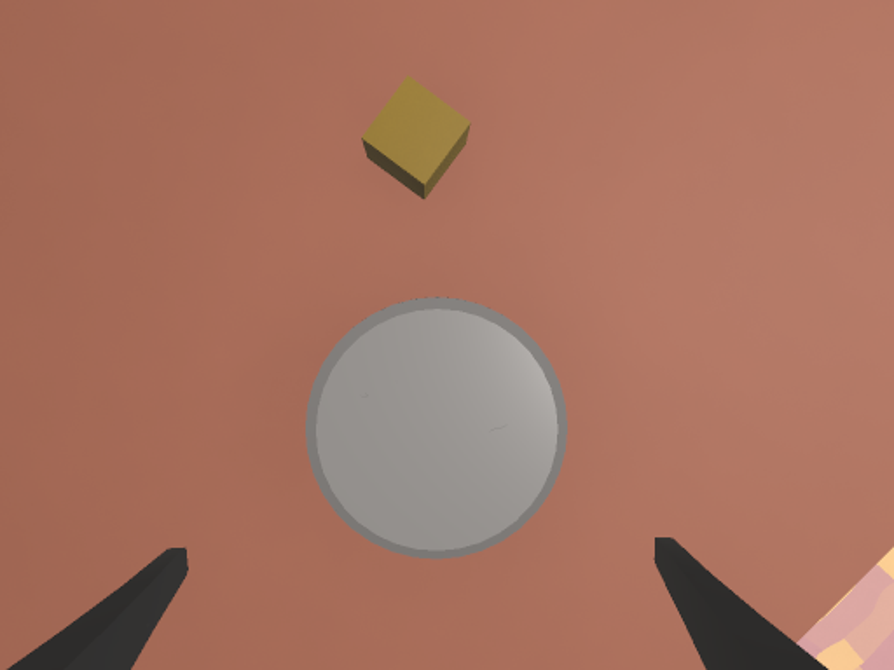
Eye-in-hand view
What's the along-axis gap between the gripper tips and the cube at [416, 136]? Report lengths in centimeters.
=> ~10.7 centimeters
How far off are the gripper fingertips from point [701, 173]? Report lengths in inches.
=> ~7.4 inches
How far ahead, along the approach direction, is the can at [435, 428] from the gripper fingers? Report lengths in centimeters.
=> ~8.0 centimeters
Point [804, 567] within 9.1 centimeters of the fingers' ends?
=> no
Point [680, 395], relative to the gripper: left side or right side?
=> right
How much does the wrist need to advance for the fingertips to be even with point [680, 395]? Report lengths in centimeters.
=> ~11.9 centimeters
